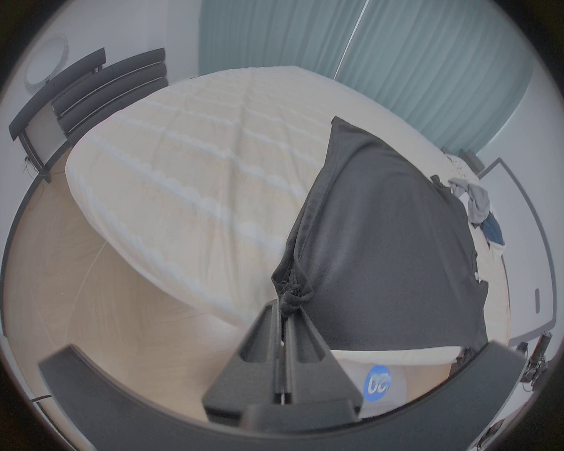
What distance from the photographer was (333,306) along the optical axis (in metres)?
0.125

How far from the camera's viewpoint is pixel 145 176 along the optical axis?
5.67 inches

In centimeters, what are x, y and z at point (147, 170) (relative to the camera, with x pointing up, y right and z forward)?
(7.0, -17.0, 14.8)

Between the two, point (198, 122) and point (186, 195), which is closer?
point (186, 195)

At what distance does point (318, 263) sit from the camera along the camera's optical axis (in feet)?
0.451

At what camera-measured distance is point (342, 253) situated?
0.482ft

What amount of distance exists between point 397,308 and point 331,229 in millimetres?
121

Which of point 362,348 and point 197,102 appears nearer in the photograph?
point 362,348

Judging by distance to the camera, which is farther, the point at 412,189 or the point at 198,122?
the point at 412,189

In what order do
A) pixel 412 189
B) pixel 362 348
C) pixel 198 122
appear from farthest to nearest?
pixel 412 189
pixel 198 122
pixel 362 348

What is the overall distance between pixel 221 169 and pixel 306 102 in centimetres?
36.3

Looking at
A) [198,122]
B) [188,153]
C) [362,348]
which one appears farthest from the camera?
[198,122]

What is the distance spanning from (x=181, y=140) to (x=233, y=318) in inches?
9.58

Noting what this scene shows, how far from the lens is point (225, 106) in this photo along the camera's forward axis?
255 millimetres

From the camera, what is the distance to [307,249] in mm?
142

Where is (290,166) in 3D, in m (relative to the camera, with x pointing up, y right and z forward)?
(0.080, 0.013, 0.202)

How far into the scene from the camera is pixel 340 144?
24.8 cm

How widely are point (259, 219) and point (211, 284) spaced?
0.253 ft

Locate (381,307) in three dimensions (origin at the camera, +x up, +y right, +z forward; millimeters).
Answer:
(-87, 106, 130)

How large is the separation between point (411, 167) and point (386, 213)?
0.789 ft

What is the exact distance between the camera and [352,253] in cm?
14.9

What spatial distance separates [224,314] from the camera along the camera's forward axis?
4.76 inches

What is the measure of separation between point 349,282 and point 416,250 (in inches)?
5.40
